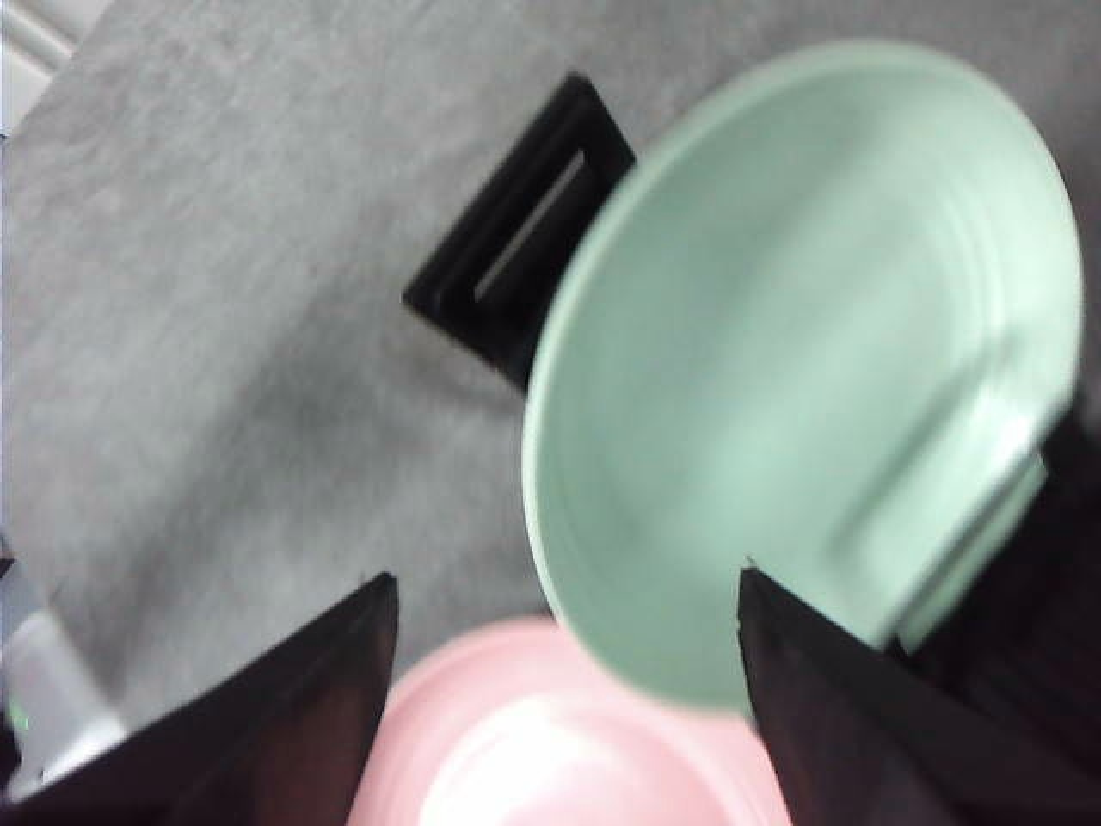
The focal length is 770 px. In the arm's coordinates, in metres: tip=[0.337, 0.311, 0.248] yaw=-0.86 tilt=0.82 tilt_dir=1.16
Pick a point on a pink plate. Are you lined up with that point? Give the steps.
Pink plate: pixel (551, 742)
Going straight down, the gripper lands at: (785, 656)
Gap right in the picture ≈ -0.098 m
Gap up in the picture ≈ -0.034 m
Picture right, in the arm's axes = (cos(yaw), sin(yaw)) = (cos(-0.86), sin(-0.86)) = (0.652, -0.758)
Picture up, in the arm's axes = (-sin(yaw), cos(yaw)) = (0.758, 0.652)
Move = gap right * picture right + gap up * picture up = -0.098 * (0.652, -0.758) + (-0.034) * (0.758, 0.652) = (-0.090, 0.052) m
New position = tip + move = (0.337, 0.311) + (-0.090, 0.052) = (0.247, 0.363) m
Distance to move = sqrt((-0.090)^2 + 0.052^2) = 0.104 m
Lined up (within 0.02 m)? 0.104 >= 0.02, so no
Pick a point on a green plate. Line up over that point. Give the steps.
Green plate: pixel (809, 345)
Going straight down, the gripper lands at: (785, 656)
Gap right in the picture ≈ 0.029 m
Gap up in the picture ≈ 0.091 m
Picture right, in the arm's axes = (cos(yaw), sin(yaw)) = (cos(-0.86), sin(-0.86)) = (0.652, -0.758)
Picture up, in the arm's axes = (-sin(yaw), cos(yaw)) = (0.758, 0.652)
Move = gap right * picture right + gap up * picture up = 0.029 * (0.652, -0.758) + 0.091 * (0.758, 0.652) = (0.088, 0.037) m
New position = tip + move = (0.337, 0.311) + (0.088, 0.037) = (0.425, 0.348) m
Distance to move = sqrt(0.088^2 + 0.037^2) = 0.095 m
Already lined up (within 0.02 m)? 0.095 >= 0.02, so no
